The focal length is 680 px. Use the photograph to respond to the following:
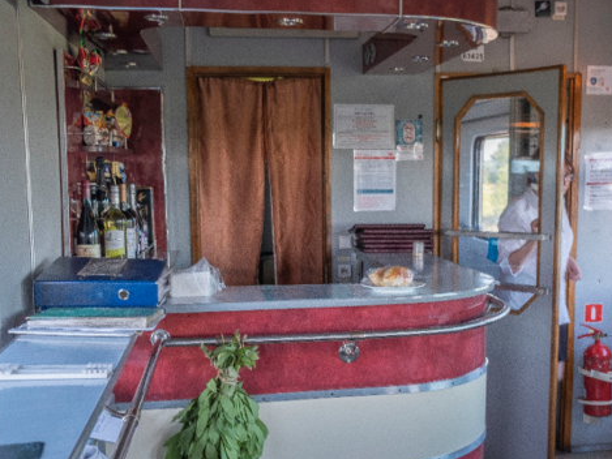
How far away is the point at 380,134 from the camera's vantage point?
14.6ft

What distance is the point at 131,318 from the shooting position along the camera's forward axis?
1974 mm

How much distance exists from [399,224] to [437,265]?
2.77ft

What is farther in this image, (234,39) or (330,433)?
(234,39)

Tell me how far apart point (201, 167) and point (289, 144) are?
584mm

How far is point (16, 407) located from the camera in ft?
4.15

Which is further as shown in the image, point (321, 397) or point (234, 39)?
point (234, 39)

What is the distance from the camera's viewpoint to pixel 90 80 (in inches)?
123

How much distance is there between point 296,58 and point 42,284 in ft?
8.79

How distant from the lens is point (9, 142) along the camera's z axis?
7.24ft

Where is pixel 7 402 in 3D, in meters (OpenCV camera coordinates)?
(-0.60, 0.34, 1.30)

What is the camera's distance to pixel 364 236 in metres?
4.20

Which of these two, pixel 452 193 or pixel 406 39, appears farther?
pixel 452 193

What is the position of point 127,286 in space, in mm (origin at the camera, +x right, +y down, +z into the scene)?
(-570, 181, 2124)

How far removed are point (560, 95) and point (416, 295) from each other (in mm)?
1900

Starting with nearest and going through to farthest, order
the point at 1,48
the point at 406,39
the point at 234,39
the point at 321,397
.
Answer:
1. the point at 1,48
2. the point at 321,397
3. the point at 406,39
4. the point at 234,39

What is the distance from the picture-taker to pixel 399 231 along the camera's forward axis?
13.9ft

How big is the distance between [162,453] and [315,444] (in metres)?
0.58

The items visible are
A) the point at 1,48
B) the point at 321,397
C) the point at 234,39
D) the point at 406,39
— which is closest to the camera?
the point at 1,48

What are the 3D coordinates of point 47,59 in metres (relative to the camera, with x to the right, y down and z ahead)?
(-1.02, -0.67, 2.66)

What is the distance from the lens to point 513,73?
3998 millimetres

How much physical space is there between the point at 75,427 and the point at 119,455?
18 cm

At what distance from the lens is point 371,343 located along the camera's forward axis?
2605mm
